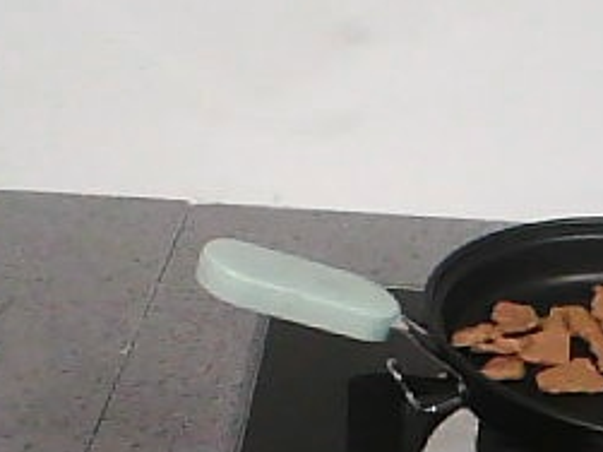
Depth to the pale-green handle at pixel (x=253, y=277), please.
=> I'd say 35.2 cm.
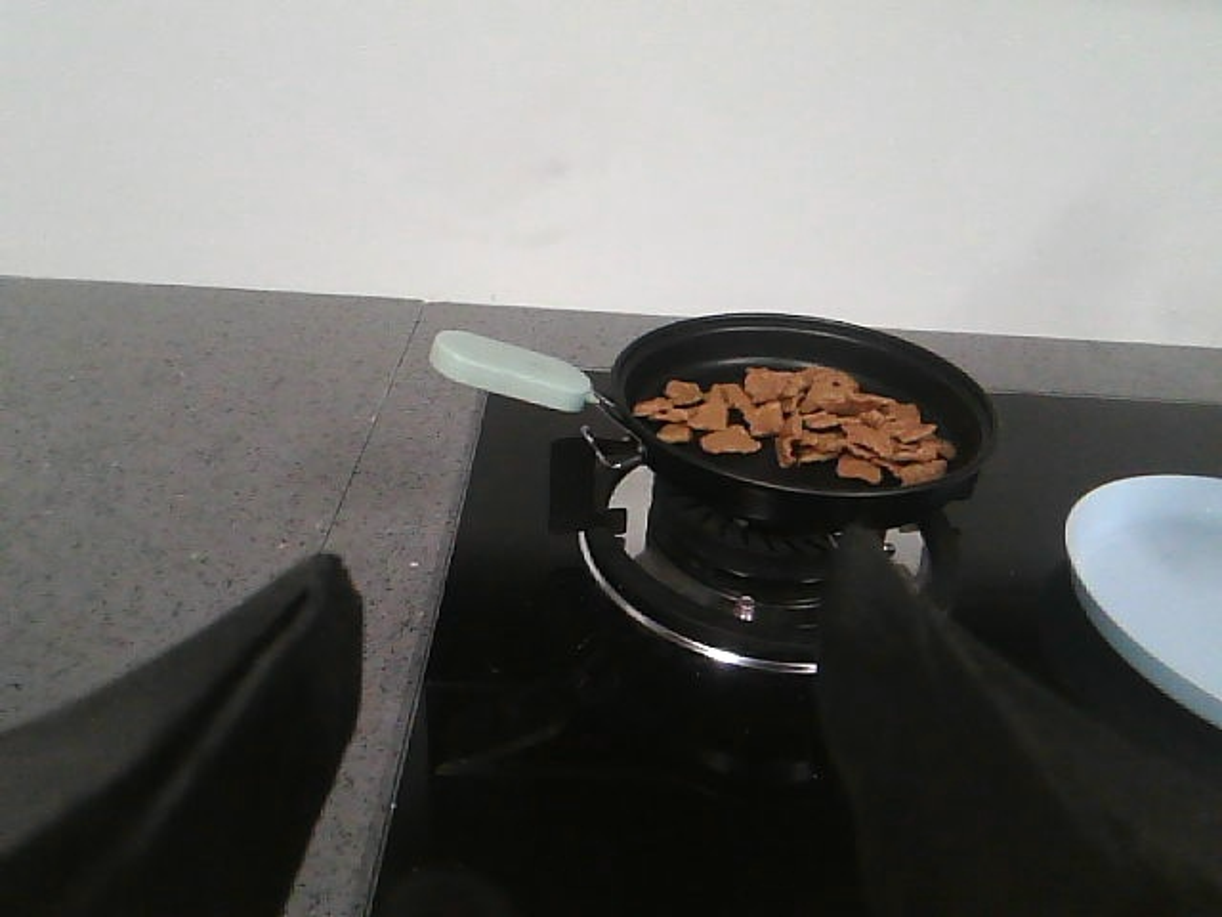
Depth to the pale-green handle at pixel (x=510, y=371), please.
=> I'd say 35.4 cm.
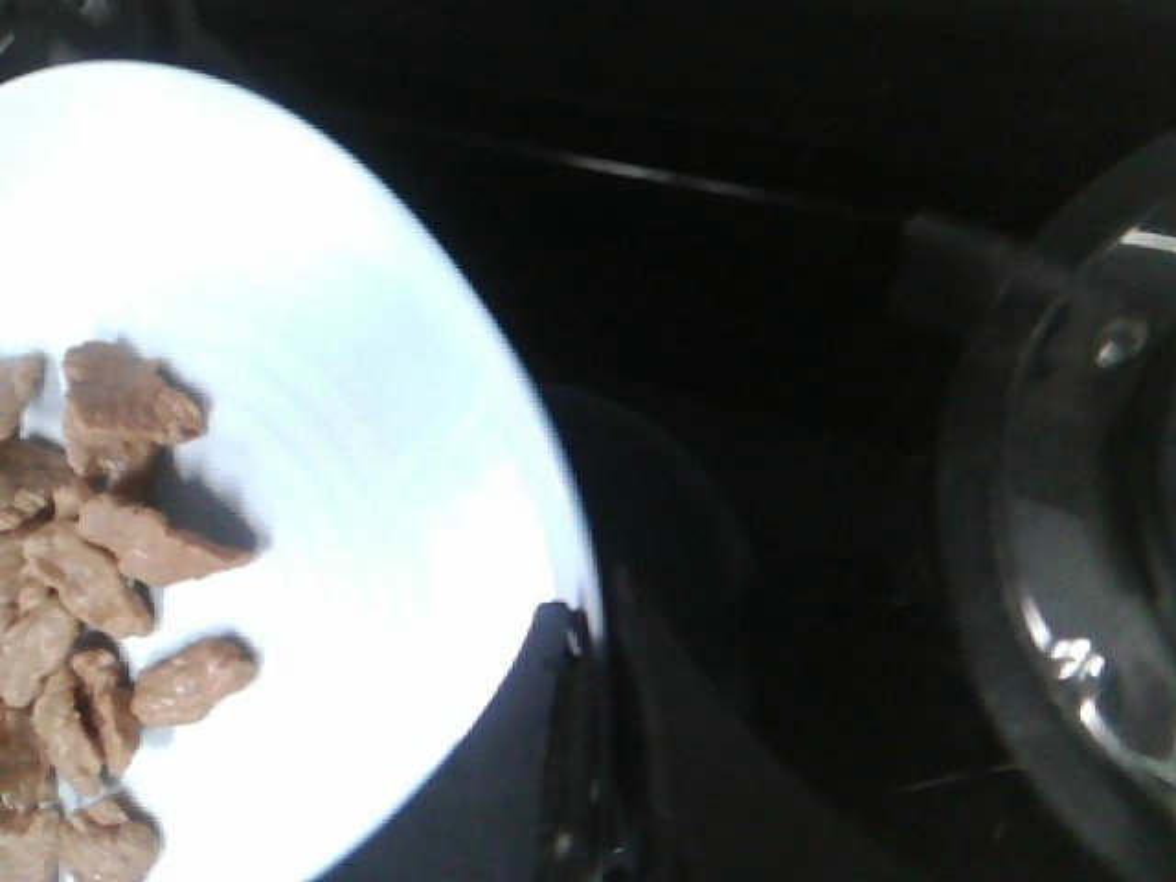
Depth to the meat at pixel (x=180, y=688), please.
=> I'd say 15.4 cm.
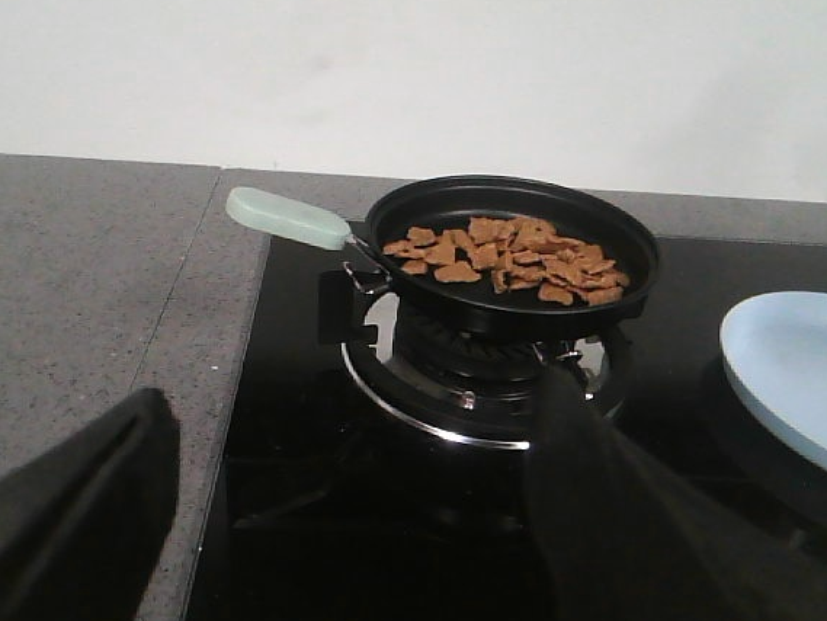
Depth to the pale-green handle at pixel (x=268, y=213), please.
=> I'd say 34.6 cm.
